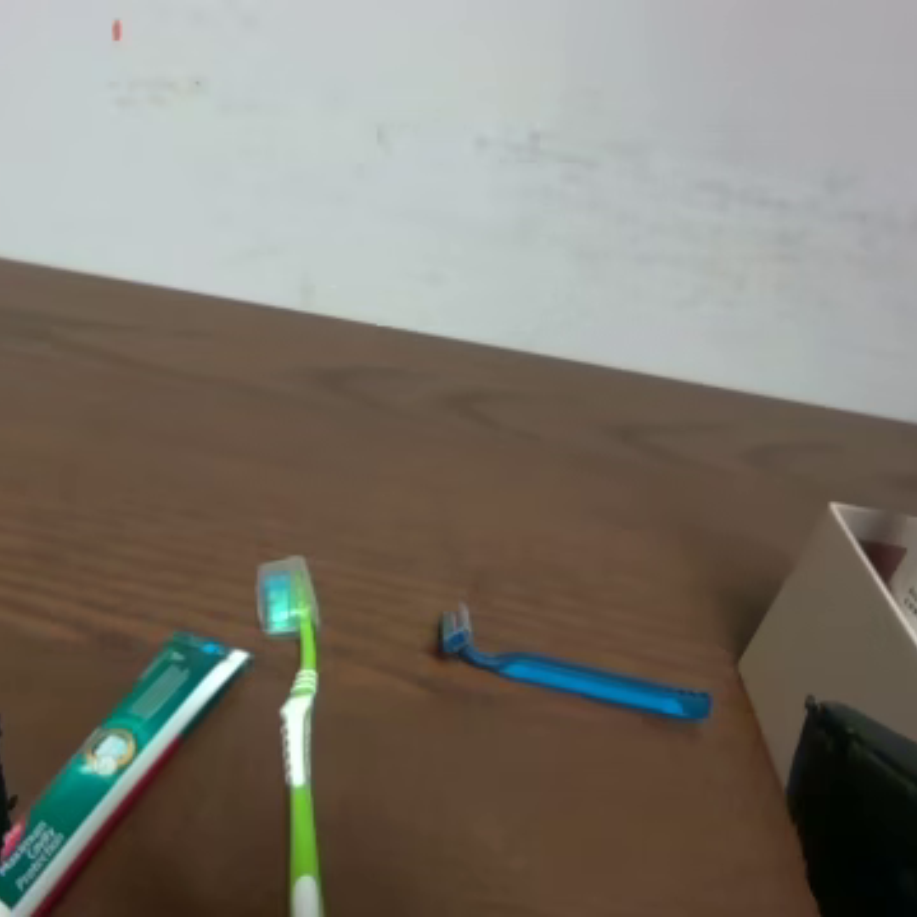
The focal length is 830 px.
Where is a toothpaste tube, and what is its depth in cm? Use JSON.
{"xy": [52, 841], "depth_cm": 22.8}
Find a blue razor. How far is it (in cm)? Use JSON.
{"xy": [627, 691], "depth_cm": 33.3}
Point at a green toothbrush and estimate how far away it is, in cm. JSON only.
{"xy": [289, 612], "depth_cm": 33.4}
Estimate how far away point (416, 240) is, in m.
0.581
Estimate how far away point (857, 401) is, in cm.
63.3
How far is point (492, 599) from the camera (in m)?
0.379
